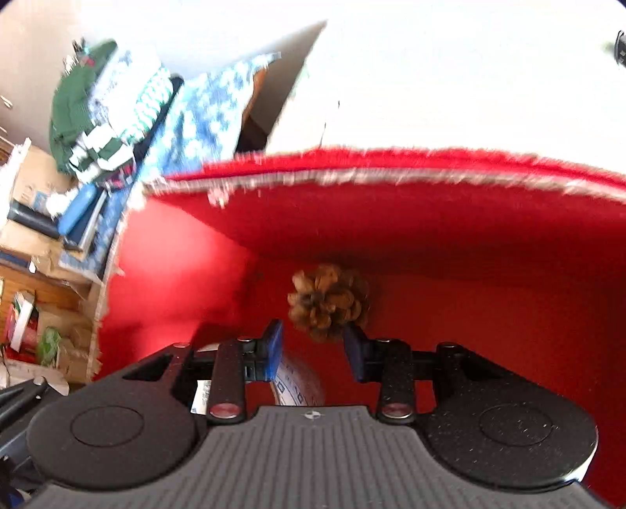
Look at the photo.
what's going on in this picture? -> a black gripper is reaching into a red-lined box that holds a pine cone and a pale object with some printing on it, with a pile of cloth and other clutter off to the left.
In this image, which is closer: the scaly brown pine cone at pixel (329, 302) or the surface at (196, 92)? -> The scaly brown pine cone at pixel (329, 302).
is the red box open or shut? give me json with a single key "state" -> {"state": "open"}
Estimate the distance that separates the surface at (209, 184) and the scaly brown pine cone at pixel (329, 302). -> 0.093 meters.
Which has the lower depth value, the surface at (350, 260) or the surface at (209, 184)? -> The surface at (209, 184).
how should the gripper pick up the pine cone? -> close the fingers gently around its middle so the scales don't snap off.
